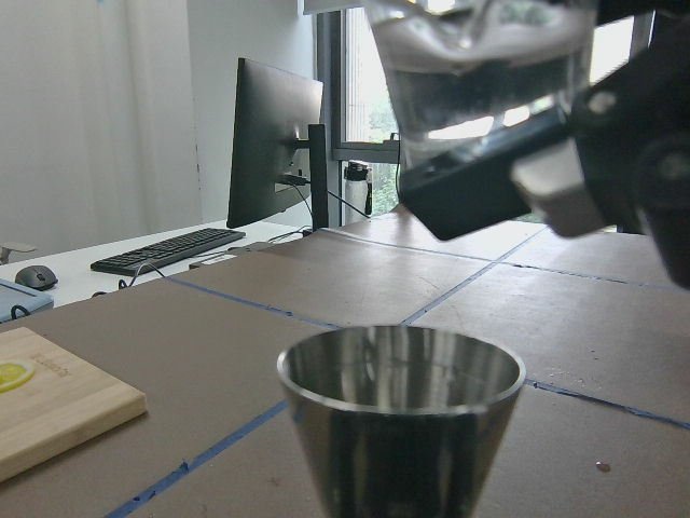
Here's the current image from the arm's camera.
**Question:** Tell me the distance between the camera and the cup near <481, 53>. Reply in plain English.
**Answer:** Close to 165 millimeters.

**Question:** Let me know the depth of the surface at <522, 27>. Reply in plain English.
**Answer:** About 159 millimeters from the camera.

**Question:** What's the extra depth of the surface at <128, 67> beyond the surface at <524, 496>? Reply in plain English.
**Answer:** 2049 millimeters behind.

